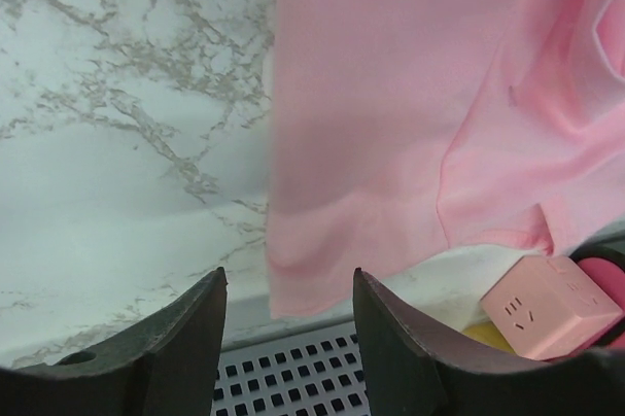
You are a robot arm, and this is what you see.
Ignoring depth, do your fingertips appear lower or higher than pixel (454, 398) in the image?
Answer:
Higher.
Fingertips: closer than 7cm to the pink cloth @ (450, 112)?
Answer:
No.
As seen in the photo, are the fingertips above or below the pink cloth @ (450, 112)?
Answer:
Below.
